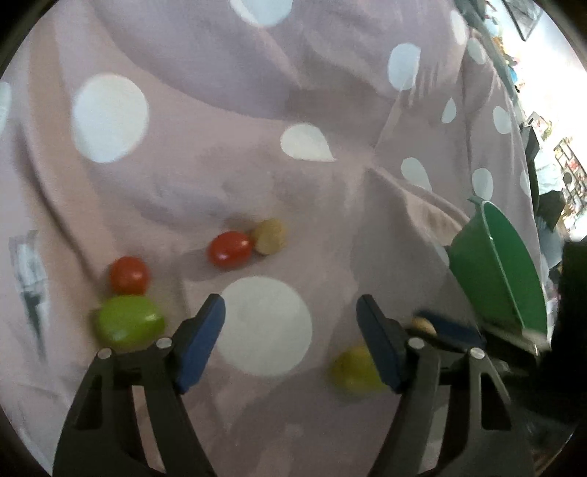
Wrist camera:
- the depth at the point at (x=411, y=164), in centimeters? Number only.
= 31.9
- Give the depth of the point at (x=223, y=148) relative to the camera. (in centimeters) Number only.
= 16.9
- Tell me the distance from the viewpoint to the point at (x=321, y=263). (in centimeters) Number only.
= 17.9
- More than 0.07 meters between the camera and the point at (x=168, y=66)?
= yes
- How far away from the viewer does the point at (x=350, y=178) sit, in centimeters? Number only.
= 21.2
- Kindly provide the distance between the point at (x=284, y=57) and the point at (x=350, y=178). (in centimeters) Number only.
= 13.5
